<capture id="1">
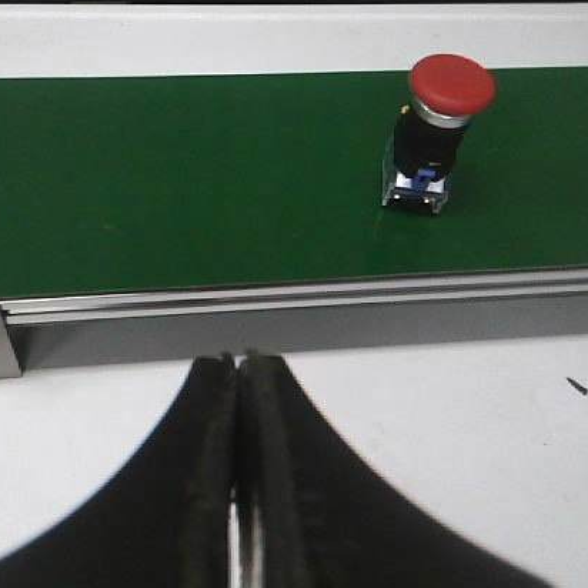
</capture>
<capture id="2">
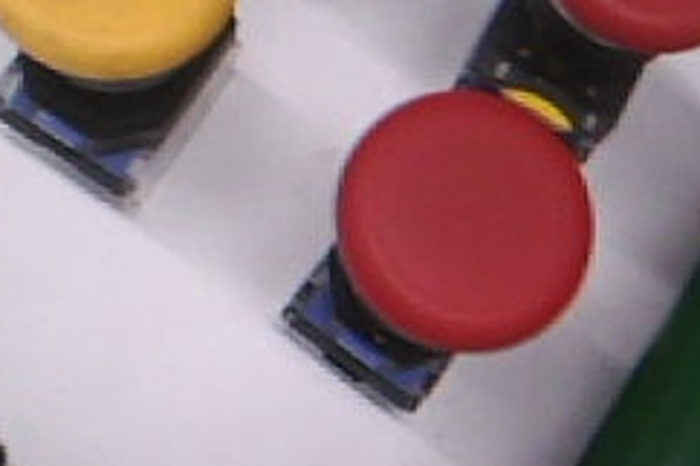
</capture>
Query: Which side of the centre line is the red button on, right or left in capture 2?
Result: right
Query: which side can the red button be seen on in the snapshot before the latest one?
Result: right
